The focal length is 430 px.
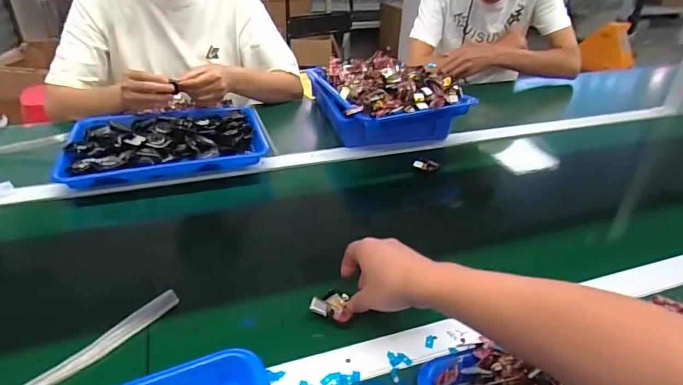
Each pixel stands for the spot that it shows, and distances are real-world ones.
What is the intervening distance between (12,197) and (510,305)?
70.3 centimetres

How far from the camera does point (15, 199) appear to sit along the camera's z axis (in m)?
0.64

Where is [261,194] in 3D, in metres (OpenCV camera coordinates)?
(-0.214, 0.005, 1.160)

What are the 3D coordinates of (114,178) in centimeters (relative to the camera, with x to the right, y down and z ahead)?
(-34.8, -2.2, 66.4)

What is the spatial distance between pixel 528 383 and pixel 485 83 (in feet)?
3.91

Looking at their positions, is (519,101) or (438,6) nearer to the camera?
(438,6)

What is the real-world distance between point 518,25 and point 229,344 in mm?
1151

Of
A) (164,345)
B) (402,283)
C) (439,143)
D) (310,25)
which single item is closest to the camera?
(402,283)

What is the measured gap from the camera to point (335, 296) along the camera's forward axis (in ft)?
1.64

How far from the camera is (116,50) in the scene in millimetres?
941

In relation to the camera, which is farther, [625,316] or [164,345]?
[164,345]

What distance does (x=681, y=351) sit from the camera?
0.24 meters

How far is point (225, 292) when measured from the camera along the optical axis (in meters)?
1.30

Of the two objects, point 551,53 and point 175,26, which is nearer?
point 175,26

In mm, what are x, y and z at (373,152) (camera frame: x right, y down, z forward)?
(59, -73, 804)

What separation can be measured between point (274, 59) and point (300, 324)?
72.4 centimetres

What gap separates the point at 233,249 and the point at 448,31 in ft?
2.86

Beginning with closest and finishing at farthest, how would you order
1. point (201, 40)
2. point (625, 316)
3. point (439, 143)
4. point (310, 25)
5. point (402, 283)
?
point (625, 316), point (402, 283), point (439, 143), point (201, 40), point (310, 25)

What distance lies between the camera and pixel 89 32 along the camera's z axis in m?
0.91

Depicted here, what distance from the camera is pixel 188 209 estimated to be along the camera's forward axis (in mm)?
1291

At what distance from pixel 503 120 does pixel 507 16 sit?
1.162ft

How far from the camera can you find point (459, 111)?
30.92 inches

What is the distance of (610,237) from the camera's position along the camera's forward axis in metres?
1.29
